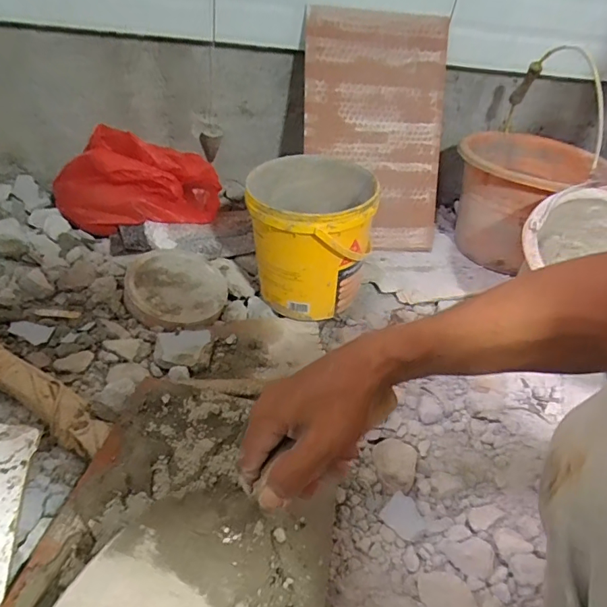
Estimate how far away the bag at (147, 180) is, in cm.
82.1
